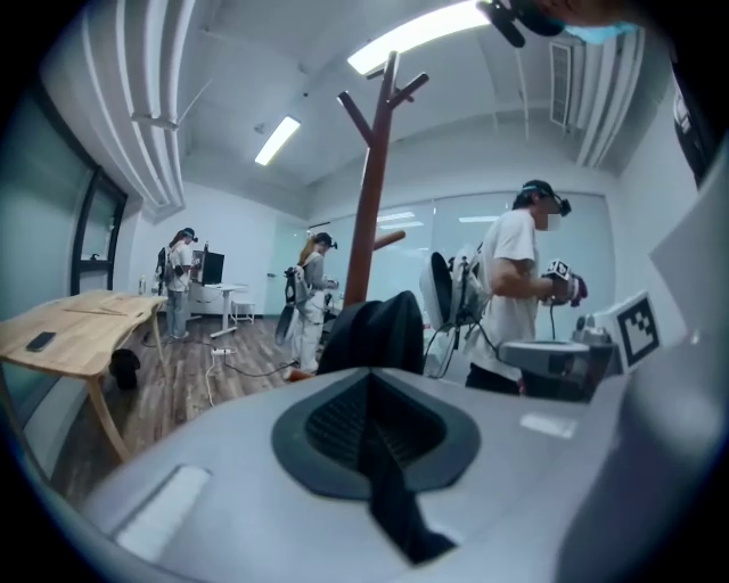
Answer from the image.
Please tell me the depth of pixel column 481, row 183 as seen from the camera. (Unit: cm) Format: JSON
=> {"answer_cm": 187.2}
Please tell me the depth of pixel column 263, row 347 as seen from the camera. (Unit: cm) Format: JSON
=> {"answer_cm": 235.5}
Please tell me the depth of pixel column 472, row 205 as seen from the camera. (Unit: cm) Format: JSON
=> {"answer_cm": 197.0}
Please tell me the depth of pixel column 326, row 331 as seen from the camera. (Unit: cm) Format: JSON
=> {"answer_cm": 335.6}
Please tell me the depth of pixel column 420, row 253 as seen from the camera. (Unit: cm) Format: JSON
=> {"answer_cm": 238.6}
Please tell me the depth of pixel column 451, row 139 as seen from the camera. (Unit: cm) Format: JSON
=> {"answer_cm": 210.0}
